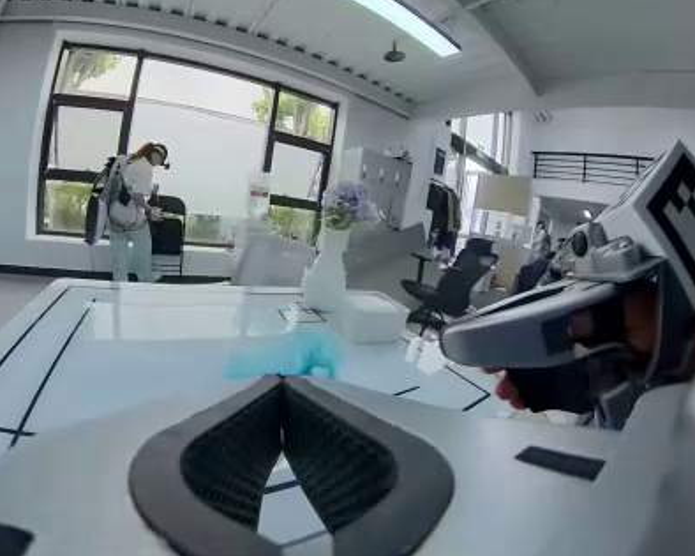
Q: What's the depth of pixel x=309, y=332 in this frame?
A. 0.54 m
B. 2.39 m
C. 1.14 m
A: A.
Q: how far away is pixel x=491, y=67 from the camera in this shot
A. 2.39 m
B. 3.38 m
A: A.
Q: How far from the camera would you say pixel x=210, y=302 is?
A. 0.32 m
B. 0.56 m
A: B.
